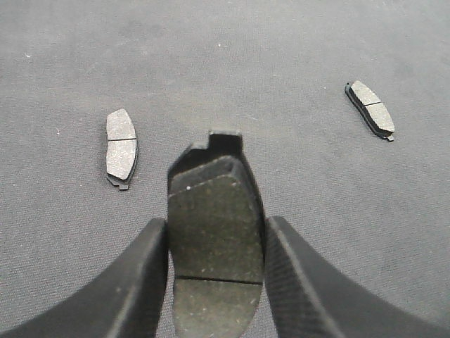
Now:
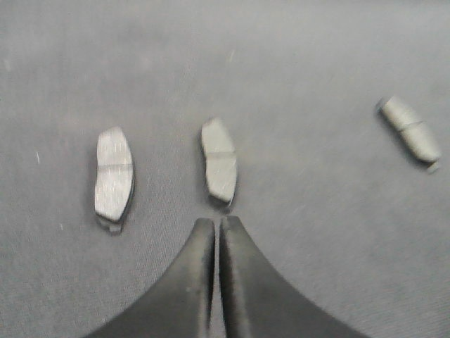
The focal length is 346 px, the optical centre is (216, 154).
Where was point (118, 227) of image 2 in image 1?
[126, 186]
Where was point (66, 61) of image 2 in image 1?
[77, 52]
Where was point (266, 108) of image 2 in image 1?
[248, 90]
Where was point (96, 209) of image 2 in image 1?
[108, 171]
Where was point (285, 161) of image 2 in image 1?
[263, 134]
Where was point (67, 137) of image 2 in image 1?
[81, 115]
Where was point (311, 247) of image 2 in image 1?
[282, 201]
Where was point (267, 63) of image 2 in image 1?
[251, 52]
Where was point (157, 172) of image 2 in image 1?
[156, 143]
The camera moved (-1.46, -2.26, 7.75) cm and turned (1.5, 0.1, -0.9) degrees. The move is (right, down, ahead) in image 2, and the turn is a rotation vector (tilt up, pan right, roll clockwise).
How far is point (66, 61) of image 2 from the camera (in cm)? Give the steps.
Match in image 1: (77, 52)
Lens distortion: small
Without the rotation = (77, 52) rotated by (-1.5, -0.1, 0.9) degrees = (79, 60)
Parallax in x = 79 - 66 = 13 px
Pixels from centre = 79 - 216 = -137 px
Depth = (focal length × move right - pixels from centre × move ahead) / parallax = (346 × (-1.46) - (-137) × 7.75) / 13 = (-505.16 - (-1061.75)) / 13 = 556.59 / 13 = 42.8 cm
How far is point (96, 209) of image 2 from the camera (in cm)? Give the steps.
Match in image 1: (108, 171)
Lens distortion: small
Without the rotation = (108, 171) rotated by (-1.5, -0.1, 0.9) degrees = (107, 178)
Parallax in y = 178 - 209 = -31 px
Pixels from centre = 178 - 154 = 24 px
Depth = (focal length × move down - pixels from centre × move ahead) / parallax = (346 × (-2.26) - 24 × 7.75) / (-31) = (-781.96 - 186) / (-31) = -967.96 / (-31) = 31.2 cm
